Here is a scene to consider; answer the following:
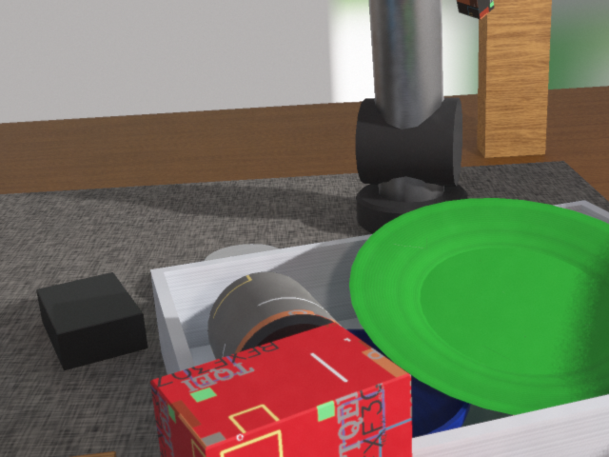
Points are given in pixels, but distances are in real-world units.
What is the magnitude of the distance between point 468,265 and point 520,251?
0.047 meters

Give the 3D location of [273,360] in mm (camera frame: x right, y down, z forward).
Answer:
(-13, 56, 356)

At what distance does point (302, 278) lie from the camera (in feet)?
2.321

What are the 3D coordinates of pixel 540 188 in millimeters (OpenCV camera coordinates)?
(294, -49, 1046)

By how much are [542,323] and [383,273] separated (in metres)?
0.118

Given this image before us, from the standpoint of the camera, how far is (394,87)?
0.870 metres

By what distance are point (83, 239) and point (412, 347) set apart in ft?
1.761

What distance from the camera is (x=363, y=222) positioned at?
0.937m

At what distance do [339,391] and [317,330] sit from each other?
0.175ft

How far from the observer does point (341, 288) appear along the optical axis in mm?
721

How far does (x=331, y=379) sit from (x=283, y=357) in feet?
0.093

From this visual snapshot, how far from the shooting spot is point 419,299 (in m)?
0.609

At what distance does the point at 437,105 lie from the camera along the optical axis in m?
0.888

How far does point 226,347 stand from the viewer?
0.473 meters

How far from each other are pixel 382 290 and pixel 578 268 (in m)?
0.158

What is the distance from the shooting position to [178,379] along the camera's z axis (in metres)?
0.346

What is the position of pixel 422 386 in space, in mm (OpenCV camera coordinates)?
(82, 111, 587)

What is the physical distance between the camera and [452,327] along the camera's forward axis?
0.583 m
